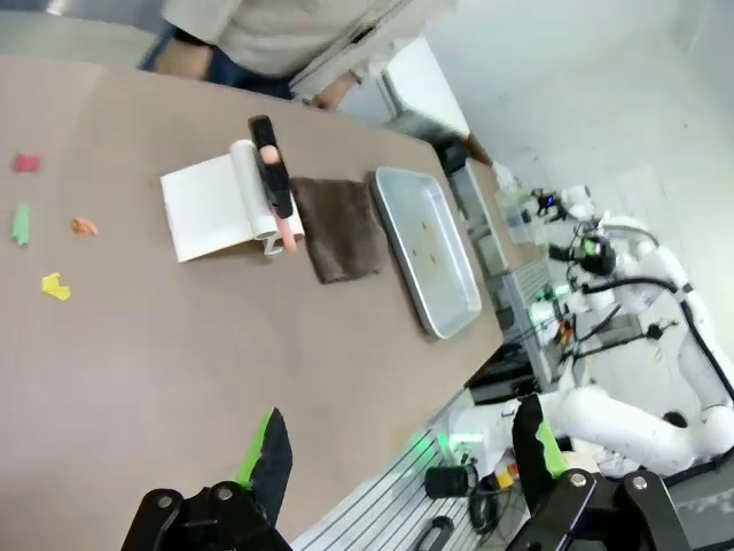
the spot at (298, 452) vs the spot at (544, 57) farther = The spot at (544, 57)
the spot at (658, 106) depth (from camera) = 272.2cm
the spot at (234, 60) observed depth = 63.3cm
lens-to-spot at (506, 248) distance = 200.1cm
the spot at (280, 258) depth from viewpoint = 54.0cm
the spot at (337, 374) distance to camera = 55.7cm
